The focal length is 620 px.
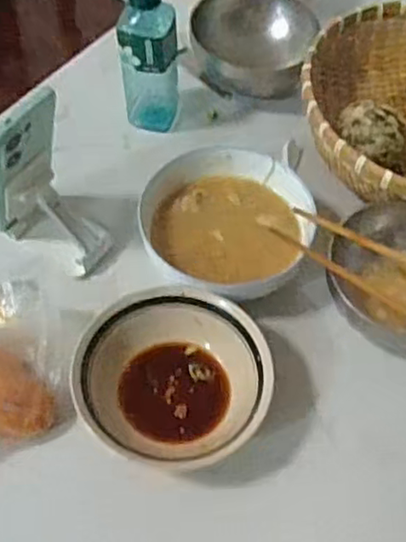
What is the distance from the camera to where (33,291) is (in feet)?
1.99

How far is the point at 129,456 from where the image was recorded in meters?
0.51

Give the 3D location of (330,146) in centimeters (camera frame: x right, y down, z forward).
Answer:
(13.2, -12.3, 65.5)

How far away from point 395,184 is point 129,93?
0.33 meters

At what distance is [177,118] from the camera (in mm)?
797

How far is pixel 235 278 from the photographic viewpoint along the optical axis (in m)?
0.62

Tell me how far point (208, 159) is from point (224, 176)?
26mm

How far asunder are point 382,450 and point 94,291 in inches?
12.73

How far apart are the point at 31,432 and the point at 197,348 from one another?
170mm

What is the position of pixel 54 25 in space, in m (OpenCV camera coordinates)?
(-0.381, -0.619, 1.738)

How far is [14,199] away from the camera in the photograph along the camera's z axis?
0.61 m

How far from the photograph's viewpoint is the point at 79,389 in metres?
0.53

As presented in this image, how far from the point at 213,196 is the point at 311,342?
7.27 inches

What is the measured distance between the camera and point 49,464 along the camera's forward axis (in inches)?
20.83

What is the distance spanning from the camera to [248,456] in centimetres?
53.7

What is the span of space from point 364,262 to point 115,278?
0.25 meters

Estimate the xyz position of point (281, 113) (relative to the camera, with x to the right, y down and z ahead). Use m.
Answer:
(0.097, -0.185, 0.789)

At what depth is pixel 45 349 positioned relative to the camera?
0.56 m
